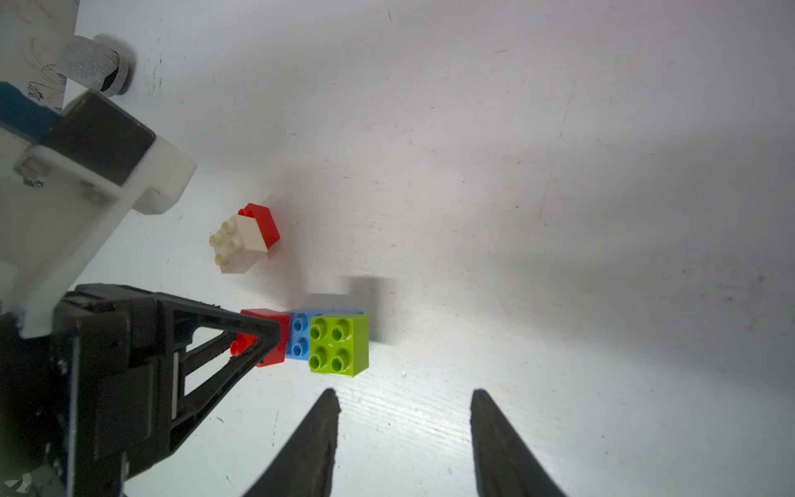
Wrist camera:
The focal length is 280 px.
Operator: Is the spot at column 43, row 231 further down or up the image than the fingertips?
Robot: Up
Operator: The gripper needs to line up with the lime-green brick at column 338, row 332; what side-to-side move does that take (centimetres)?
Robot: Left by 3.8 centimetres
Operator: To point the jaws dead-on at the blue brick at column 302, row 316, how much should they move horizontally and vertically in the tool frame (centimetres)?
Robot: Left by 6.9 centimetres, down by 4.3 centimetres
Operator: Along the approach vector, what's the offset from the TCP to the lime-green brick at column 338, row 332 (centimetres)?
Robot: Approx. 7.1 centimetres
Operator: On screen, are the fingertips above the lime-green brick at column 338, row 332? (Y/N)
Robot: N
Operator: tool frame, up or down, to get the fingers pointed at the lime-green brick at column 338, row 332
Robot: Down
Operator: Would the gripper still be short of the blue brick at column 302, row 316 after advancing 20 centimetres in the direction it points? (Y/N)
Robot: N
